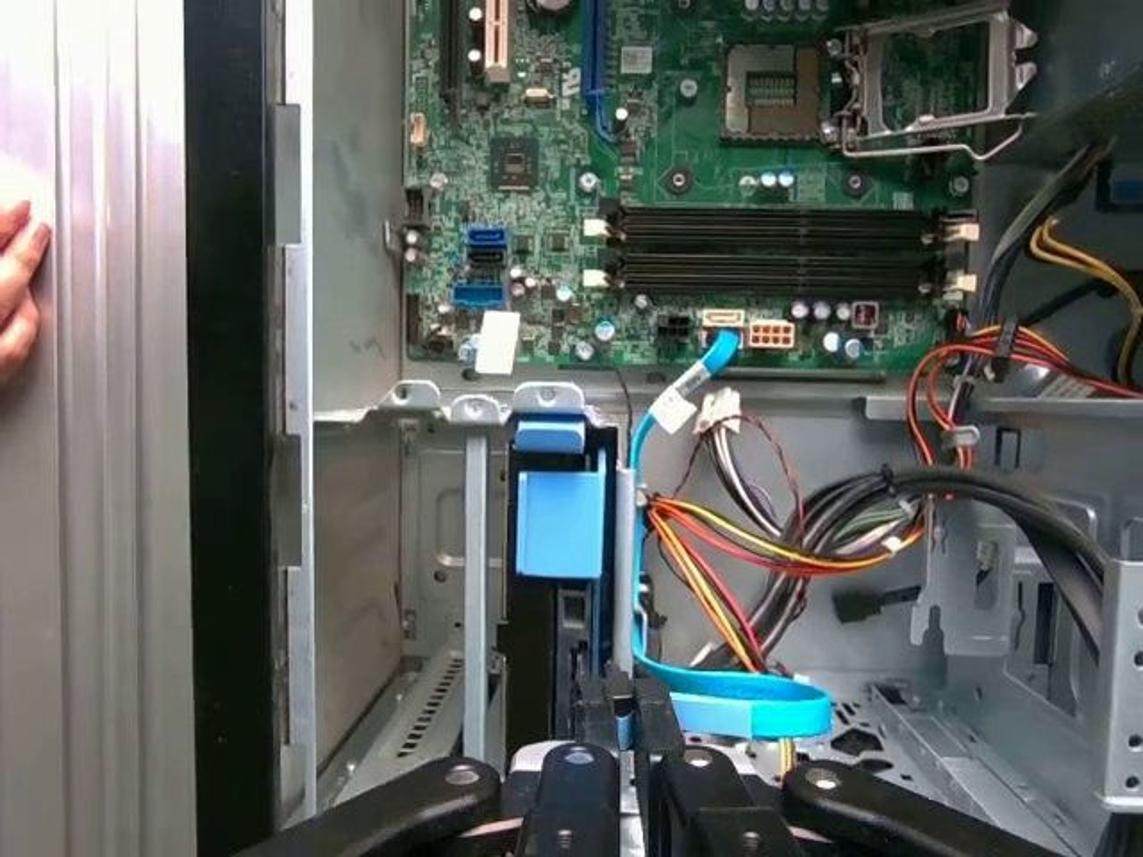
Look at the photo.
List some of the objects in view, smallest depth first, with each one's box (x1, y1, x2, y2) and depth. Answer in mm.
blue flat cable: [630, 330, 832, 739], 183 mm
black cable bundle: [700, 466, 1109, 670], 213 mm
metal CPU socket bracket: [830, 0, 1036, 161], 294 mm
black RAM slot: [609, 254, 930, 300], 297 mm
black RAM slot: [438, 0, 466, 114], 301 mm
green motherboard: [402, 0, 982, 371], 303 mm
white cable connector: [693, 387, 741, 436], 308 mm

